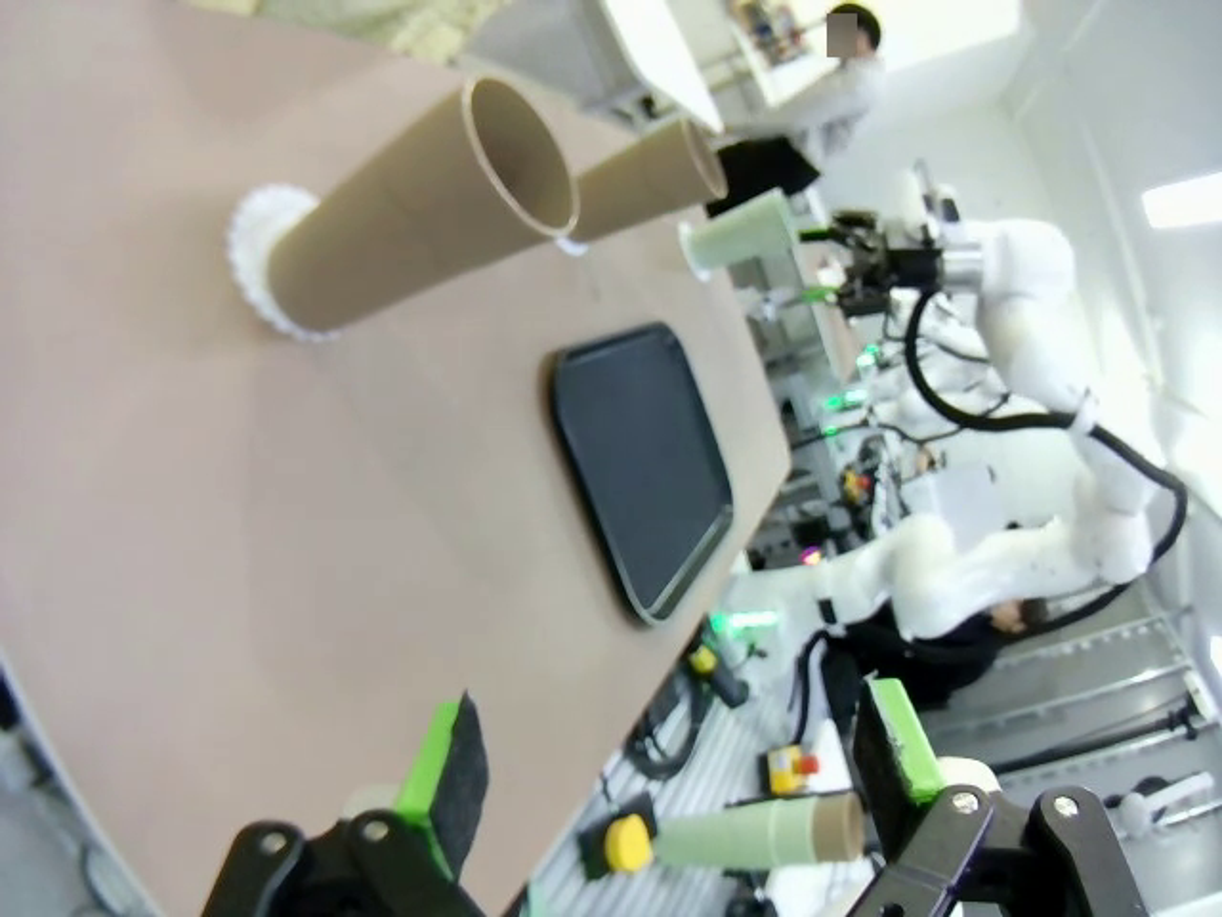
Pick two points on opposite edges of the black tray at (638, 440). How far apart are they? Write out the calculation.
Physical size: about 26.1 cm
Edge pixels: (603, 340), (689, 583)
Apparent size = sqrt((689 - 603)^2 + (583 - 340)^2) = 258 px
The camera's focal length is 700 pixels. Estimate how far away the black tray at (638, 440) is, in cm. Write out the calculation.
Distance = focal length * physical size / apparent size = 700 * 26.1 / 258 = 70.8 cm
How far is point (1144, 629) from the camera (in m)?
3.470
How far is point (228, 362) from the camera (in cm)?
31.2
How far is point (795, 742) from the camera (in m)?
1.253
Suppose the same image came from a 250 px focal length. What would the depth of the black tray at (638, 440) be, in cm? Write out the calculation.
Distance = focal length * physical size / apparent size = 250 * 26.1 / 258 = 25.3 cm
